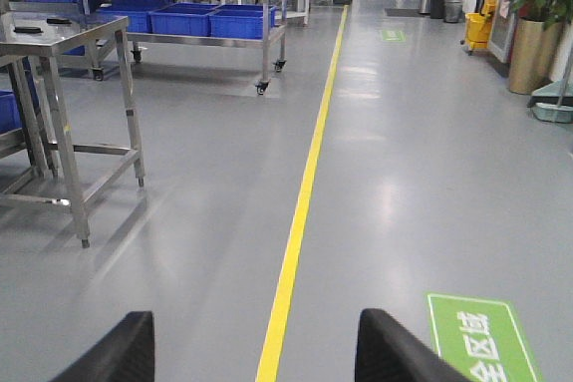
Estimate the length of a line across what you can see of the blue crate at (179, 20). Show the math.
Real size ≈ 47.9 cm
Endpoints: (150, 18), (208, 22)
Apparent size = √((208 − 150)² + (22 − 18)²) = 58 px
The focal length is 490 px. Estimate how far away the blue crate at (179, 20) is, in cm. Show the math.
Distance = focal length × real size ÷ apparent size = 490 × 47.9 ÷ 58 = 404.7 cm
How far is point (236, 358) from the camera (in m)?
1.49
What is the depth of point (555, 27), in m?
3.66
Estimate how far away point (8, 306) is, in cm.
168.1
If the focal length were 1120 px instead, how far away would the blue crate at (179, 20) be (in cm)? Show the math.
Distance = focal length × real size ÷ apparent size = 1120 × 47.9 ÷ 58 = 925.0 cm
